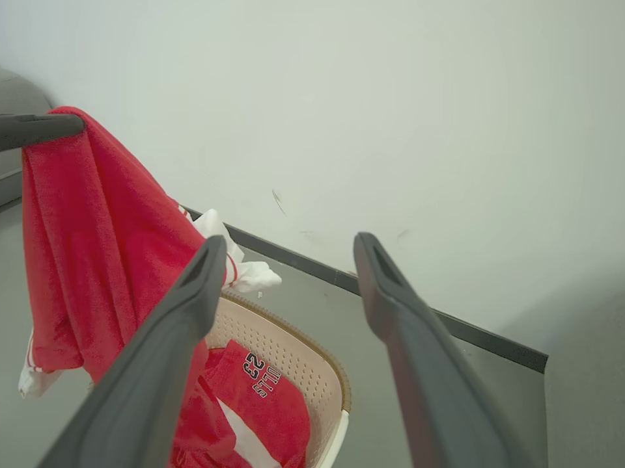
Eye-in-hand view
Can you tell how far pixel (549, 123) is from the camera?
I'd say 39.4 cm.
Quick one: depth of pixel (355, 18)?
It's 42.0 cm away.
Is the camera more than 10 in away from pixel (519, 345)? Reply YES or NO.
YES.
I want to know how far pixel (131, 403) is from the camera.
About 5.5 cm from the camera.
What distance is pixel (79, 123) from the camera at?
I'd estimate 14.8 cm.
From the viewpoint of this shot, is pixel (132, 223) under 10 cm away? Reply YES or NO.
NO.
